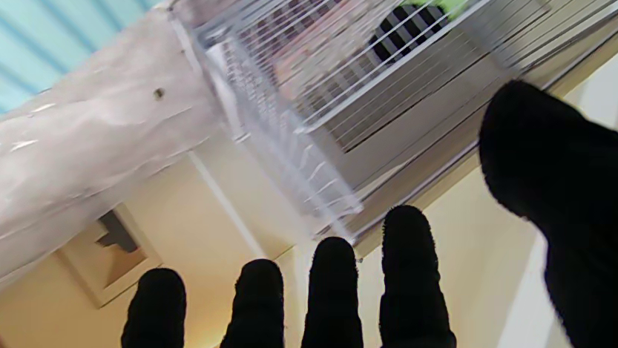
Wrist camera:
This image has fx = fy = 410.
Please report the distance between the lens and the spot at <452, 307>.
A) 88.6 in
B) 19.2 in
C) 32.0 in
D) 53.2 in
B
Check whether the distance from the camera to the spot at <76, 81> is below 5 in.
A) No
B) Yes
A
In this picture, how far from the camera is the spot at <176, 40>?
A) 7.3 in
B) 11.2 in
B
I want to know how far the spot at <83, 164> is from the camera.
A) 14.0 in
B) 24.3 in
A
Find the depth of the spot at <372, 262>.
A) 19.9 in
B) 140.2 in
C) 73.1 in
D) 38.1 in
A
From this vantage point, how far off is the spot at <424, 144>?
A) 34.6 in
B) 20.0 in
B
Distance of the spot at <504, 73> from the lens?
A) 72.0 in
B) 133.9 in
C) 20.8 in
D) 38.7 in
C
